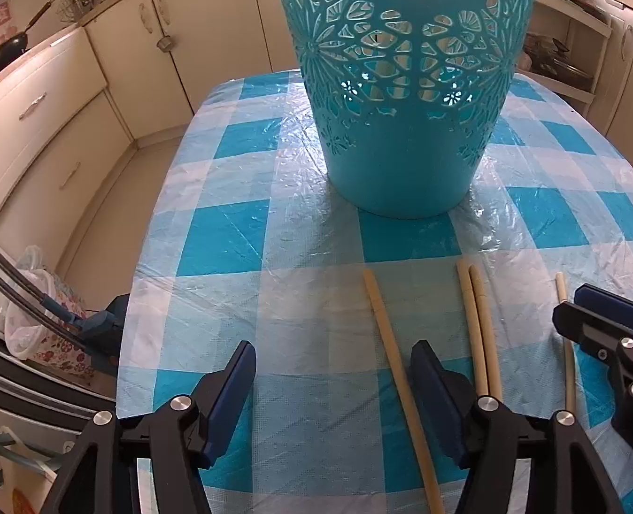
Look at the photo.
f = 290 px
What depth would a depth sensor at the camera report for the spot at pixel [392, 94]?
I'd estimate 97 millimeters.
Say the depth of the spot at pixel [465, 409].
Maybe 67 millimeters.
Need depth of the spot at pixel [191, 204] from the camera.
I'd say 193 millimeters.
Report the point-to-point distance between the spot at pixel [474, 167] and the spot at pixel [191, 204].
That's roughly 188 millimeters.
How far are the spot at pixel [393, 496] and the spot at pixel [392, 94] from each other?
Just about 160 millimeters.
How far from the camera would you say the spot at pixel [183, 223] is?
I'd say 183 millimeters.
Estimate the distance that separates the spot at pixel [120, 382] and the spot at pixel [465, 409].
~166 millimeters
